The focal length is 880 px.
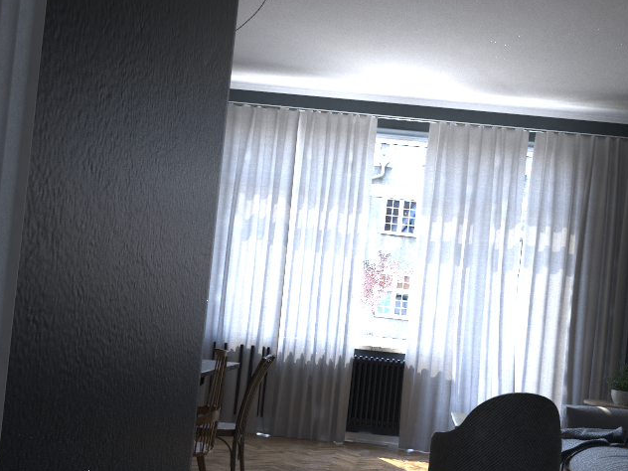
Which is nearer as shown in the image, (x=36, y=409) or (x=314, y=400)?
(x=36, y=409)

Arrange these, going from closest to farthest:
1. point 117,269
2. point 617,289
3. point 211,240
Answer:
point 117,269 < point 211,240 < point 617,289

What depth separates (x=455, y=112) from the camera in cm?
765

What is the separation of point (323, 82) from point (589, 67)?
2.29 meters

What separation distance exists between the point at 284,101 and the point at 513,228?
7.44 feet

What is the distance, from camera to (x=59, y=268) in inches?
48.0

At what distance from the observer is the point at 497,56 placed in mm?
6247

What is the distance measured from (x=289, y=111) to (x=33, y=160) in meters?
6.62

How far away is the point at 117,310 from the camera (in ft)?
4.80

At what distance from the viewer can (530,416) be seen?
12.5 feet

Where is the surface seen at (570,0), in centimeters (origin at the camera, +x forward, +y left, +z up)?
(507, -148, 135)

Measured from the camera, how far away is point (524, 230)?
7.33 m

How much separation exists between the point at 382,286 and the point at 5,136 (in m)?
6.70

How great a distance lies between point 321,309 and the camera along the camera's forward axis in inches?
291

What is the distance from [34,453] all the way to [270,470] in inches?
188

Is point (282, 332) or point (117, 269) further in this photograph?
point (282, 332)

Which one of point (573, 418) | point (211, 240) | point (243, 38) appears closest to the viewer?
point (211, 240)

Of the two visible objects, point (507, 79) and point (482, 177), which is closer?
point (507, 79)

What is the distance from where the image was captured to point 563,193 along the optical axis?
7.30 m

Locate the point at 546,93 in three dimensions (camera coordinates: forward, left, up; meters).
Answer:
(7.05, -1.86, 1.14)

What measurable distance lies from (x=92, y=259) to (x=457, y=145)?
6353 millimetres

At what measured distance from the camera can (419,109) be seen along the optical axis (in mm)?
7689

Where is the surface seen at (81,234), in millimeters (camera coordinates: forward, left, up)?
(1290, 329, 1)
